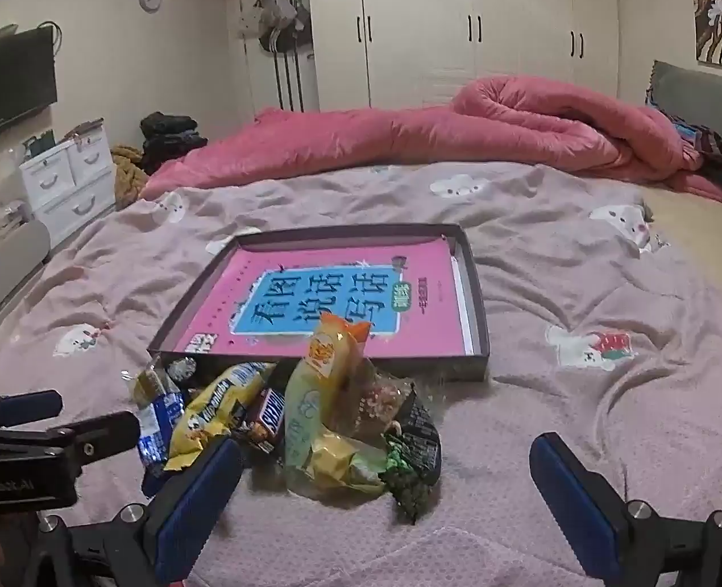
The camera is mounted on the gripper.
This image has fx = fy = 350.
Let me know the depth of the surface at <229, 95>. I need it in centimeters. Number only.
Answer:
285.2
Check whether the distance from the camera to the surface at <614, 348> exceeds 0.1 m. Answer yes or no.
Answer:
Yes.
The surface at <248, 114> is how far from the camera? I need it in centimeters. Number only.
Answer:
312.9
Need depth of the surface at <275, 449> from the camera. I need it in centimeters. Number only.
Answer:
20.5
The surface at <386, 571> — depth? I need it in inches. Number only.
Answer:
5.8
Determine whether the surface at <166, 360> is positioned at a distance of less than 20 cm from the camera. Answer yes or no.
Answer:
No.
